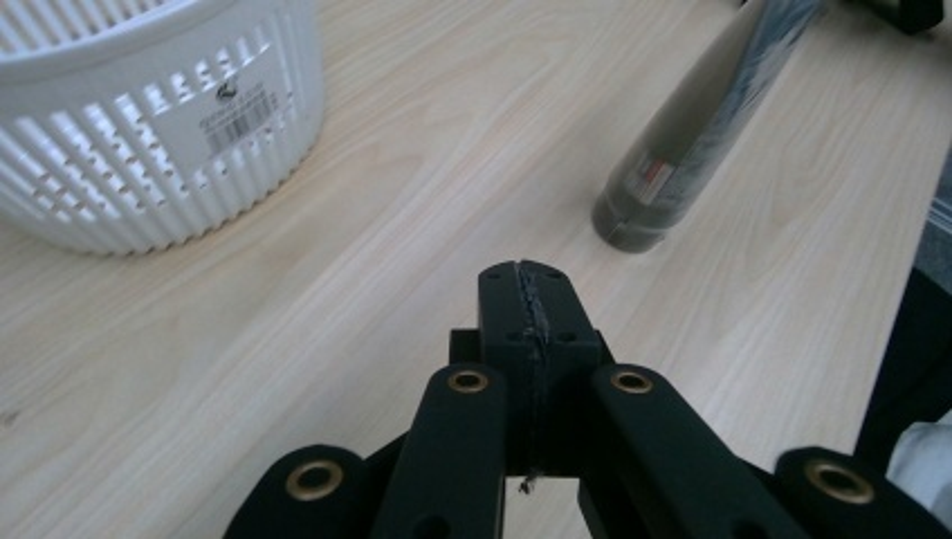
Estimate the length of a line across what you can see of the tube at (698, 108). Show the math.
Real span ≈ 3.0 cm
Endpoints: (674, 91), (737, 137)
Apparent span = √((737 - 674)² + (137 - 91)²) = 78 px
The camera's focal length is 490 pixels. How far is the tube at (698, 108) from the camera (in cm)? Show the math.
Depth = focal length × real span / apparent span = 490 × 3.0 / 78 = 18.8 cm
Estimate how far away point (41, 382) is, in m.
0.178
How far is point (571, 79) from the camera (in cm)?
29.5
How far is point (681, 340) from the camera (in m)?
0.221
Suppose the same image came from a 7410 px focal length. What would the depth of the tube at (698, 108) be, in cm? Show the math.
Depth = focal length × real span / apparent span = 7410 × 3.0 / 78 = 285.0 cm
